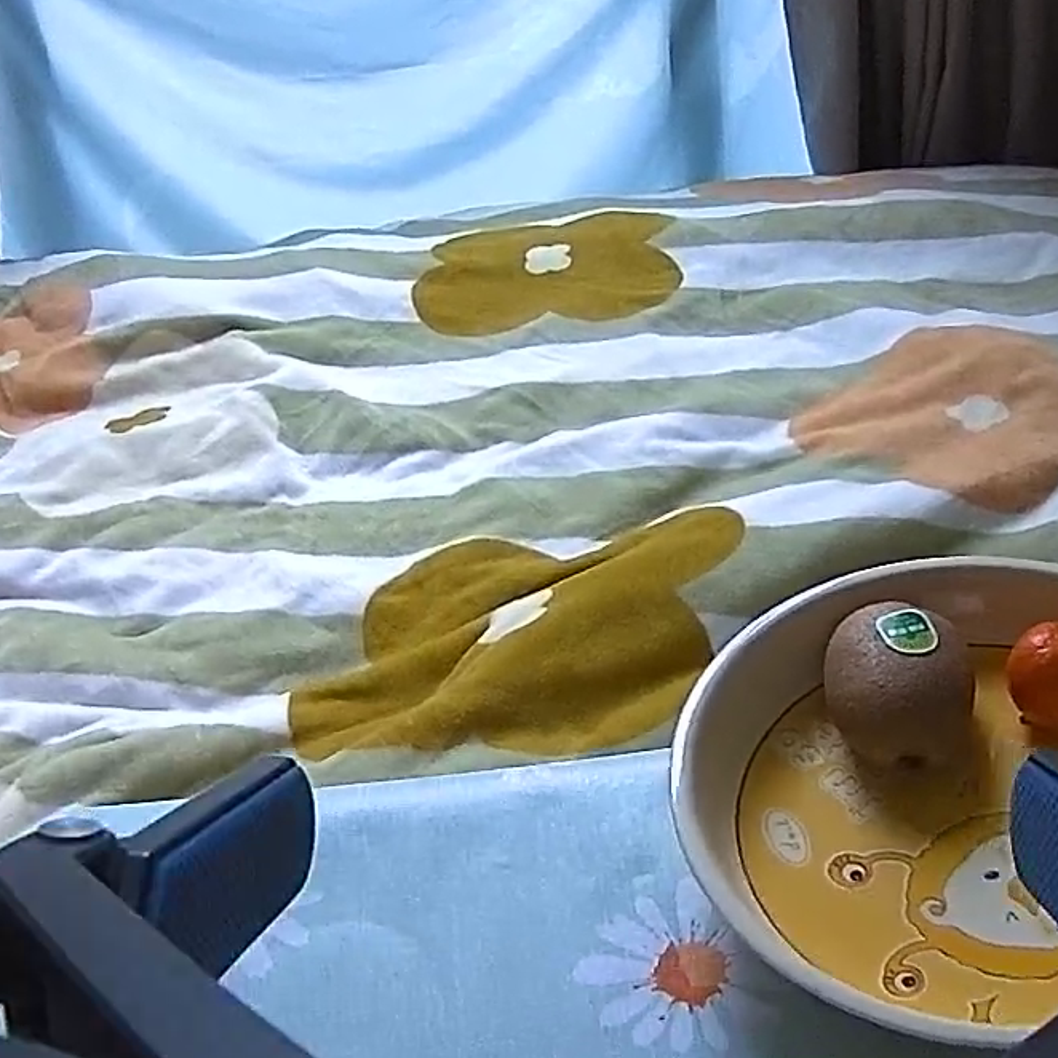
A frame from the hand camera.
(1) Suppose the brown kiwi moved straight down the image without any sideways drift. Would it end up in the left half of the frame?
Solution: No.
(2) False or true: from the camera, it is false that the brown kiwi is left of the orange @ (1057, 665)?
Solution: False.
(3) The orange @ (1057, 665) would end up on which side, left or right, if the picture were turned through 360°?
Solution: Right.
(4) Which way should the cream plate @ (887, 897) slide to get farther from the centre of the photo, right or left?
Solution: Right.
